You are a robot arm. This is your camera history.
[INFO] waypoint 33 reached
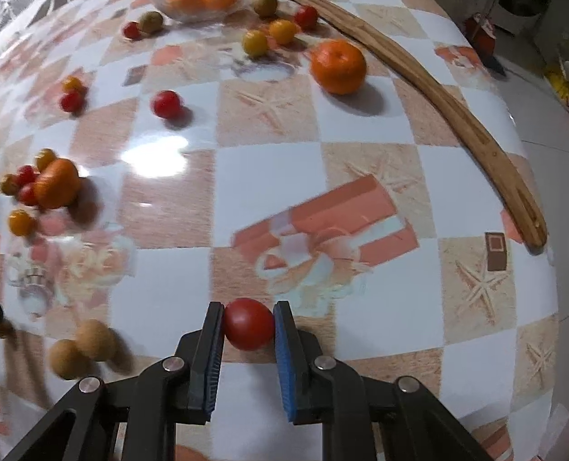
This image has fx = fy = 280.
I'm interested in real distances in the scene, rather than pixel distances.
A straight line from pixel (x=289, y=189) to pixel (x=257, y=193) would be 0.02 meters long.
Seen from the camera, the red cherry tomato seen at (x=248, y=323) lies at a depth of 0.10 meters.
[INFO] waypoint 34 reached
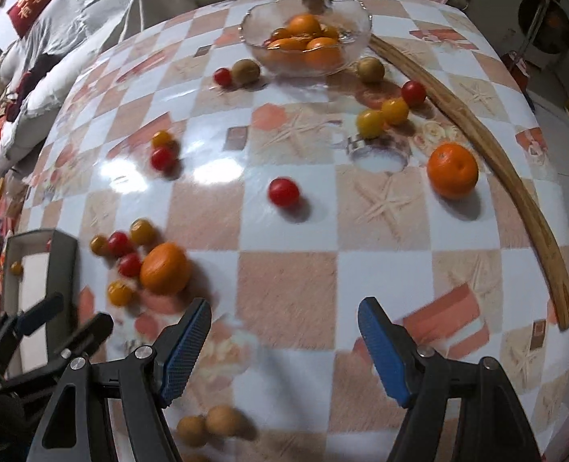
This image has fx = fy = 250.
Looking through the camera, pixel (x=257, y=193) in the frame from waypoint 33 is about 0.16 meters away.
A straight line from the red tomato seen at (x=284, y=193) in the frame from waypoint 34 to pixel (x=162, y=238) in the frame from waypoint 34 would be 0.10 meters long.
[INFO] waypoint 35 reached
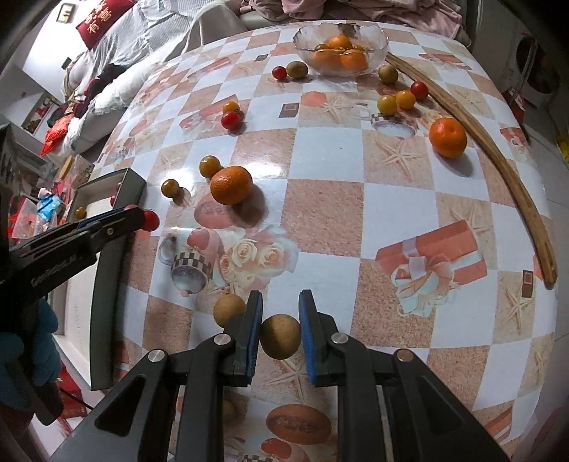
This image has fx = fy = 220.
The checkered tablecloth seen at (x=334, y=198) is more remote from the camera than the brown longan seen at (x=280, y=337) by 0.06 meters.
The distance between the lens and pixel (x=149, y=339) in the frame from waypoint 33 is 0.14 meters.
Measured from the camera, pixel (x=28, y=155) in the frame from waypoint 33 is 0.18 meters away.
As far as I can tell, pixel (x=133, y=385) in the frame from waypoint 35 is 0.05 meters from the camera.
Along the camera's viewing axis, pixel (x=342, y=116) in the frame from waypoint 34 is 0.18 meters out.
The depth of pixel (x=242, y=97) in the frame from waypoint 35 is 0.24 meters.
